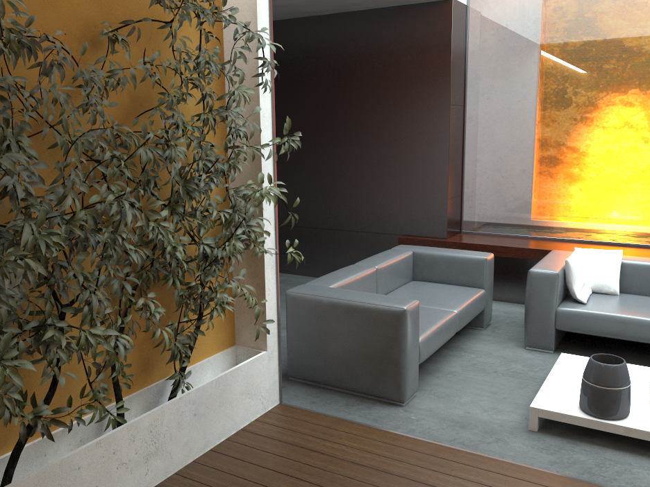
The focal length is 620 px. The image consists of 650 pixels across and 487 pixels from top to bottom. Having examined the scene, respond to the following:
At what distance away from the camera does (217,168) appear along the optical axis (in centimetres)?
332

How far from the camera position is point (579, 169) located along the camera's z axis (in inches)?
242

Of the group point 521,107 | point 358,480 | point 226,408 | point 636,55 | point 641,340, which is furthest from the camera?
point 521,107

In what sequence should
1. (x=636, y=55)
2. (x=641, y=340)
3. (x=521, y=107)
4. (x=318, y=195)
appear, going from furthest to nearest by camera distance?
(x=318, y=195)
(x=521, y=107)
(x=636, y=55)
(x=641, y=340)

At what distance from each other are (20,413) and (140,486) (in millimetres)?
935

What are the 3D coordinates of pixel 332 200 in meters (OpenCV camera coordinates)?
(0.08, -0.50, 7.11)

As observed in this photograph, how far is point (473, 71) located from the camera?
21.4ft

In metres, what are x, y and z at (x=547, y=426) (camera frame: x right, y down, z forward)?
(1.32, 1.09, 3.65)

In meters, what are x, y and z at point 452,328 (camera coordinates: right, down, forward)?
(0.95, 0.63, 4.58)

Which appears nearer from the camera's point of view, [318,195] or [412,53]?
[412,53]

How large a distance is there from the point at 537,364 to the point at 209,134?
2.93 m

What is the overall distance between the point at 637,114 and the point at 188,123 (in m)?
4.55

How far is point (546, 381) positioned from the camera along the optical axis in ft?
12.9

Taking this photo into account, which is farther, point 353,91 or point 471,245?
point 353,91

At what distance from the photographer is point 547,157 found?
6.28m

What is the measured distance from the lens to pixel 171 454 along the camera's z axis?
316cm

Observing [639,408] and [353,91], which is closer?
[639,408]

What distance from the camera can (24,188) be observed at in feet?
7.97

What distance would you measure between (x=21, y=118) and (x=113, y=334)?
38.5 inches

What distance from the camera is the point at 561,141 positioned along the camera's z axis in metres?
6.19

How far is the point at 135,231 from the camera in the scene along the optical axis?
308 cm

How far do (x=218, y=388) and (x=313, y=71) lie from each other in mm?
4496

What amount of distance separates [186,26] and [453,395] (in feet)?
9.24
